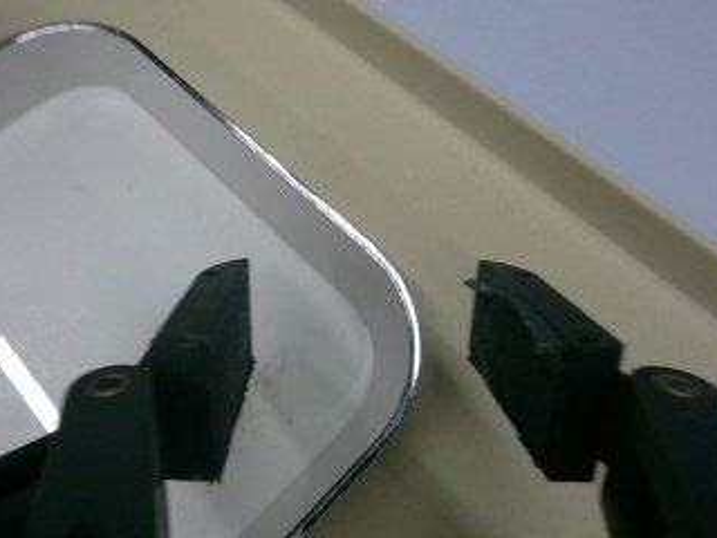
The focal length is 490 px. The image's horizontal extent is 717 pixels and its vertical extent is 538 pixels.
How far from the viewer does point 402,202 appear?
0.136 m

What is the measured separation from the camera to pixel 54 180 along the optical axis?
0.135 meters

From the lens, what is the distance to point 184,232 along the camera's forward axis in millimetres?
130

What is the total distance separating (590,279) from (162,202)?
11.6 cm

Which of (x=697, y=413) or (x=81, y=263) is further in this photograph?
(x=81, y=263)

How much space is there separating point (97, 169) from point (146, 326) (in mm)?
52

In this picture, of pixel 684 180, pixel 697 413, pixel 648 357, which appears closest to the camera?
pixel 697 413

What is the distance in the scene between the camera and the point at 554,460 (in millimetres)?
74

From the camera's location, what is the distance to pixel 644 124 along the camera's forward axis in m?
0.151

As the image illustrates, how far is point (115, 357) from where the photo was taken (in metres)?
0.116

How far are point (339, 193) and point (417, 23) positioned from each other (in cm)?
7.3

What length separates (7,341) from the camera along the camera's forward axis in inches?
4.59

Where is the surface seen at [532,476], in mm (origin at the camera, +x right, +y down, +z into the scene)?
(38, 46, 110)

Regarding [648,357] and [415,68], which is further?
[415,68]

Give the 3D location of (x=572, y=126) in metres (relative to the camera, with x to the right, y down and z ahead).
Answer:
(0.064, -0.043, 0.150)

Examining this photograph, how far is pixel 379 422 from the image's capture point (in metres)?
0.113

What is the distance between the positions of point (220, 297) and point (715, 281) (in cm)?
11.6
